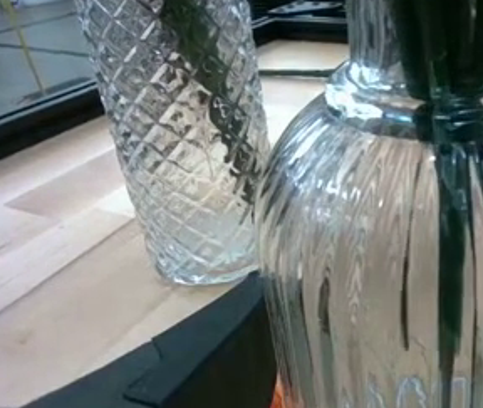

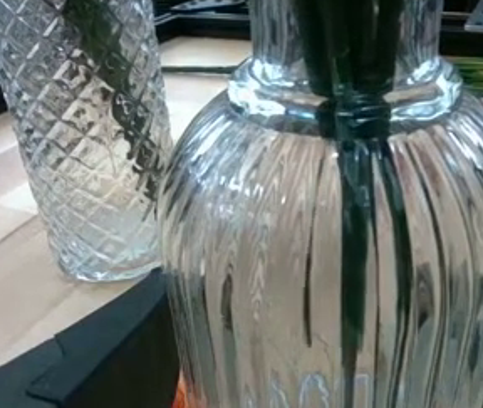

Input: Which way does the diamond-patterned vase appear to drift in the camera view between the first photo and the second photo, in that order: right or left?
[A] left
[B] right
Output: A
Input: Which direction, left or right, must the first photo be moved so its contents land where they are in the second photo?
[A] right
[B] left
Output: B
